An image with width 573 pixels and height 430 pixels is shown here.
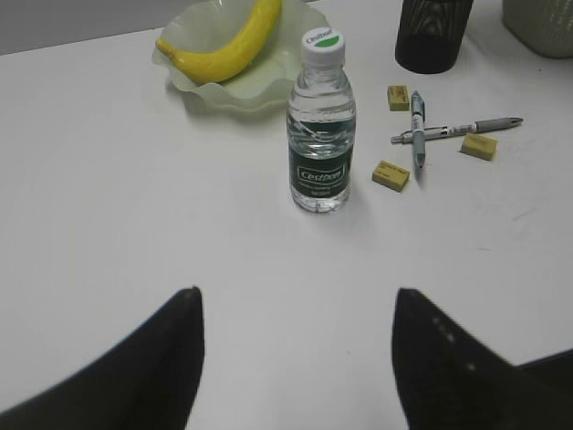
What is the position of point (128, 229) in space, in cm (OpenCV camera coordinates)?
(-15.2, 1.4, 43.4)

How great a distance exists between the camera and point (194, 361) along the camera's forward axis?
11.2cm

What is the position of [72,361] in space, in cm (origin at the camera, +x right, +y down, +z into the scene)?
(-16.8, 11.5, 36.0)

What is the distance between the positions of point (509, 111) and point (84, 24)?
1.870 feet

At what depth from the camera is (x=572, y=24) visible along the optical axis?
0.52m

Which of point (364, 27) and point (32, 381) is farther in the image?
point (364, 27)

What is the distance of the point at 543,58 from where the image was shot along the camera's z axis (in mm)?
566

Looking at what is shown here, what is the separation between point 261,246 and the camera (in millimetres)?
416

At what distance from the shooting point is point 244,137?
0.50 metres

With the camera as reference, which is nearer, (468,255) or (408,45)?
(468,255)

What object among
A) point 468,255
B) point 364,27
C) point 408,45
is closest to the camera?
point 468,255

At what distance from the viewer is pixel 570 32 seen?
1.720 feet

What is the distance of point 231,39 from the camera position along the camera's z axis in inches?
23.63

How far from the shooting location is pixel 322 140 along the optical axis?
0.36 metres

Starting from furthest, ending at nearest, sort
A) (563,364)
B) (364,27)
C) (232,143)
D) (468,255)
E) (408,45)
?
(364,27), (408,45), (232,143), (468,255), (563,364)

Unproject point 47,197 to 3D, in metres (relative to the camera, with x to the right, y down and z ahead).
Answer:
(-0.245, -0.018, 0.464)

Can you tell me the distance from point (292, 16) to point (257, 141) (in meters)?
0.20

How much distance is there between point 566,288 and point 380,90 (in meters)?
0.29

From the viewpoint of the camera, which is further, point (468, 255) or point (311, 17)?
point (311, 17)

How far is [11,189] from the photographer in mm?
473

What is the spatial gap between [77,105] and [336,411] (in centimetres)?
46.0

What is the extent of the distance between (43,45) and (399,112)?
505mm
